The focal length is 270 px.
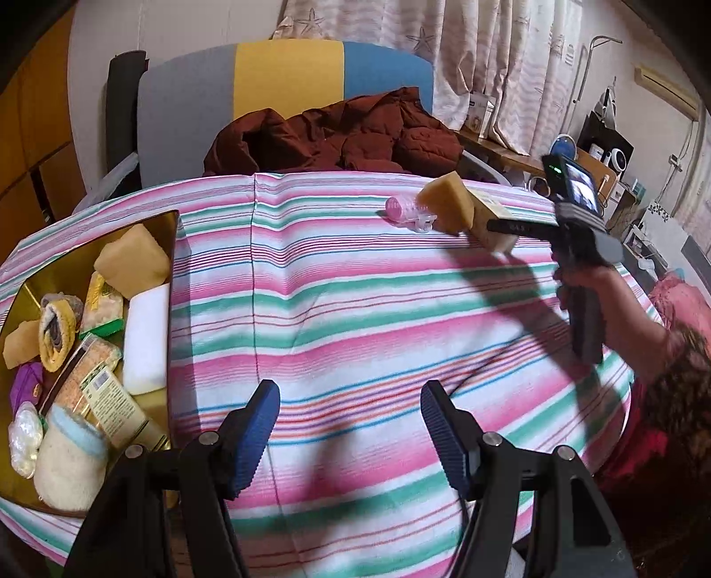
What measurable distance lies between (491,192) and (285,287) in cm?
52.3

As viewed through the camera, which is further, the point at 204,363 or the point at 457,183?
the point at 457,183

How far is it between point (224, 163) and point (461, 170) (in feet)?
2.50

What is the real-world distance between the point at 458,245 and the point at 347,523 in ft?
1.10

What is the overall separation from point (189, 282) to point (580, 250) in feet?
1.23

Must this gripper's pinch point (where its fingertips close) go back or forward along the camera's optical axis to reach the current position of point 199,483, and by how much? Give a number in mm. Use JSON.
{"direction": "back", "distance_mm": 77}

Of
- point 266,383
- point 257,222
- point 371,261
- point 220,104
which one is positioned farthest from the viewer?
point 220,104

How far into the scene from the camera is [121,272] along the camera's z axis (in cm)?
18.4

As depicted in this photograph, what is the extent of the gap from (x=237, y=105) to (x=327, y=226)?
0.76 meters

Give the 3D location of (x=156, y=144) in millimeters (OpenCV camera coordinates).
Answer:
(-678, -583, 646)

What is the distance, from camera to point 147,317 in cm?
18.0

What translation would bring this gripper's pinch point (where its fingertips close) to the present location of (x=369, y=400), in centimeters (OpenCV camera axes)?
(1.4, 2.7, 5.1)

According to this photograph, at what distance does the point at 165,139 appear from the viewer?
2.133ft

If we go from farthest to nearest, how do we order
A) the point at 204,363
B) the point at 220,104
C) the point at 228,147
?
the point at 220,104, the point at 228,147, the point at 204,363

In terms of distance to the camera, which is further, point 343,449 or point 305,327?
point 305,327

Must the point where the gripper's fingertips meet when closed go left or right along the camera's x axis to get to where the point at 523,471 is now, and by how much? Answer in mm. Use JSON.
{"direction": "right", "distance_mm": 53}

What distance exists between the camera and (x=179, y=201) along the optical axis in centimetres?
34.6

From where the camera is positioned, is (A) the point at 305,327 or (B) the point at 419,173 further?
(B) the point at 419,173

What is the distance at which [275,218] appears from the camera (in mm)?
339

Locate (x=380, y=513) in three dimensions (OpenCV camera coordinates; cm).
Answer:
(1.8, 12.2, 13.0)

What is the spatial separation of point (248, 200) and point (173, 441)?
340 millimetres

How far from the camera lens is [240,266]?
257 millimetres

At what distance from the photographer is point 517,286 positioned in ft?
0.97

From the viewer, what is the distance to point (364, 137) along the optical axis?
800mm

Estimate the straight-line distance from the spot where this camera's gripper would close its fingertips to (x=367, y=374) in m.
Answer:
0.07

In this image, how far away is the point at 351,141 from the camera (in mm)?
805

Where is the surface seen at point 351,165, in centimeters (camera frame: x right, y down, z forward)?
(0.7, -41.7, 70.6)
